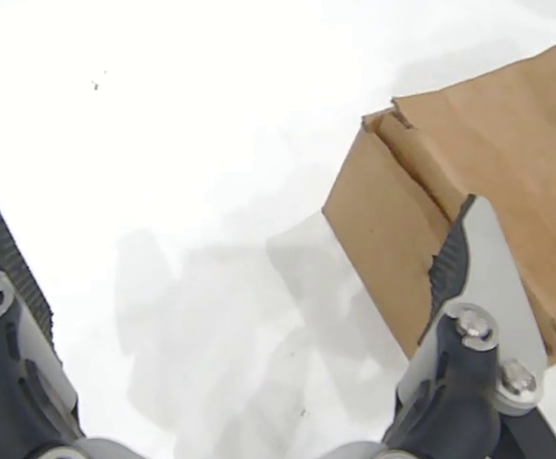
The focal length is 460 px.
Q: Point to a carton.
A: [551, 201]
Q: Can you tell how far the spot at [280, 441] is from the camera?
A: About 19.4 centimetres from the camera.
